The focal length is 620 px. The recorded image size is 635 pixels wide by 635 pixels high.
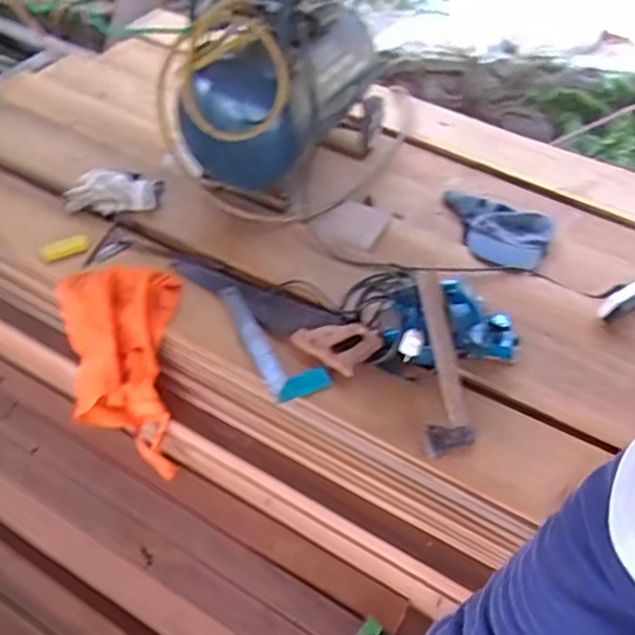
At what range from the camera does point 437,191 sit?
5.442 feet

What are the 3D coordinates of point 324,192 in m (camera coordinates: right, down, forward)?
(0.018, -0.326, 1.626)

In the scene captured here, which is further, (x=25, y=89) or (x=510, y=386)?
(x=25, y=89)

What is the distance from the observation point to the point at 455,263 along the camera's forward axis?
4.724 ft

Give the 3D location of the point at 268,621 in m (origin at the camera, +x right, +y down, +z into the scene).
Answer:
(-0.092, 0.573, 1.175)

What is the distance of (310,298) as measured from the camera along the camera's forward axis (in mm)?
1347

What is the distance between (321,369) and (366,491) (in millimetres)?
256

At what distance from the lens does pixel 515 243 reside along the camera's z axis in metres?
1.487

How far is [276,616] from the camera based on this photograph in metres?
1.180

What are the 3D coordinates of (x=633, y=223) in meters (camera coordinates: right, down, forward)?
(0.821, -0.244, 1.623)

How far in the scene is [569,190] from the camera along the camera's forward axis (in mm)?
1733

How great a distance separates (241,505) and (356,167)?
3.213 feet

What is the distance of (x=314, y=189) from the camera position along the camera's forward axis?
5.355ft

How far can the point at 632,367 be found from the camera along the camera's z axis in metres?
1.221

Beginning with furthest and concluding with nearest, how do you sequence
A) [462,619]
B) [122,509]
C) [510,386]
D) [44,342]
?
[44,342], [122,509], [510,386], [462,619]

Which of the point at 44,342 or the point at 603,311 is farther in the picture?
the point at 44,342

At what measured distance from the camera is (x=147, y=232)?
149.5 centimetres

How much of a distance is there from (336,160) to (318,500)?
969 mm

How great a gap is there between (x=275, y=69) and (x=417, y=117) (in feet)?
2.382

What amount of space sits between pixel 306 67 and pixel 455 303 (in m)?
0.656

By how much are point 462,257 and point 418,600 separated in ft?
2.449

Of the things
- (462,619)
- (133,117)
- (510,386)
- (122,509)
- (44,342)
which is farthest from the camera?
(133,117)
